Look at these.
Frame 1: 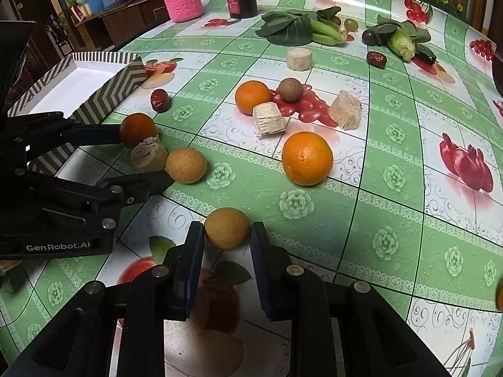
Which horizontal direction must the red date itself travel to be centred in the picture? right
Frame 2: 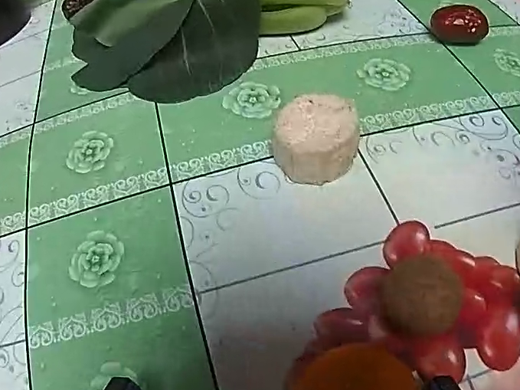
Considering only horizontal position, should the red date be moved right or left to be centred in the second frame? left
